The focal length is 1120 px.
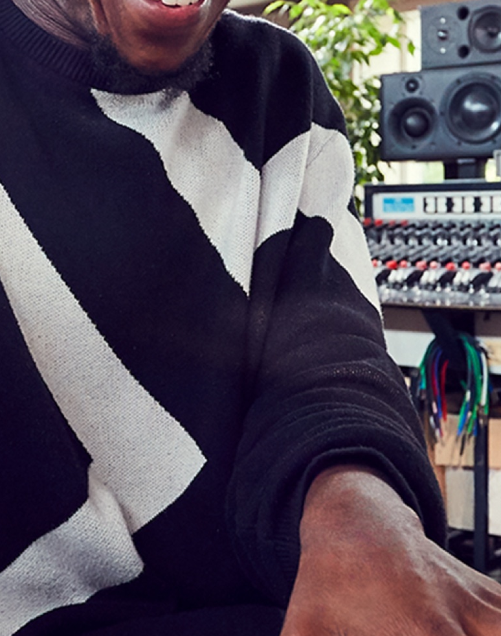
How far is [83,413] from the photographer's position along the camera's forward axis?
2.70 feet

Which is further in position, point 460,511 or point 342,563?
point 460,511

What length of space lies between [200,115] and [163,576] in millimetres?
371

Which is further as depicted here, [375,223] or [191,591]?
[375,223]

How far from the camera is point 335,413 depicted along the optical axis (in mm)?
793

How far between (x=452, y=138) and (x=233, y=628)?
9.40ft

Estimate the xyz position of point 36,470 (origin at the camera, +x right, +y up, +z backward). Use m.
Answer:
(-0.15, -0.10, -0.78)

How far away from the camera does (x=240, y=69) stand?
3.24 feet

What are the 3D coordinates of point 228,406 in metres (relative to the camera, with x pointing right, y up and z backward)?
(-0.02, -0.07, -0.87)

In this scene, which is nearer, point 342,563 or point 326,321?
point 342,563

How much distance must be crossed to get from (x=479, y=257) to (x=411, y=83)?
2.34ft

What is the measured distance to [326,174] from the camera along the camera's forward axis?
980 millimetres

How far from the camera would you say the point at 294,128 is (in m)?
0.97

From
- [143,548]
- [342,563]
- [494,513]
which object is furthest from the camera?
[494,513]

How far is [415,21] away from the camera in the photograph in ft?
27.3

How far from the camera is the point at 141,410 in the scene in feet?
2.75

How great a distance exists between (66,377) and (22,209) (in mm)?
127

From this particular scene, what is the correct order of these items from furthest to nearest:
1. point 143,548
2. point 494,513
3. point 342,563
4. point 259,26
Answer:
point 494,513 > point 259,26 > point 143,548 > point 342,563

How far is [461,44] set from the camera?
11.5ft

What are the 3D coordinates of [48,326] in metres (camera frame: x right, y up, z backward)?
(-0.15, -0.01, -0.81)

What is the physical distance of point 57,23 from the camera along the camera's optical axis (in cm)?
87

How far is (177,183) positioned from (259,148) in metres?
0.09

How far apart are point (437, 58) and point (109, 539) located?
300 cm
